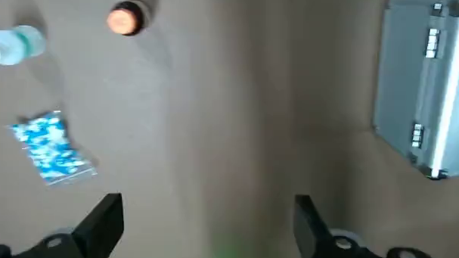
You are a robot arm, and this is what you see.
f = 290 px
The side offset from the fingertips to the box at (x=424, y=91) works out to 27.1 centimeters right.
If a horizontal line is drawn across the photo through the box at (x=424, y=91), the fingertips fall below it.
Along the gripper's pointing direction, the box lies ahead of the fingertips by 24.6 centimeters.
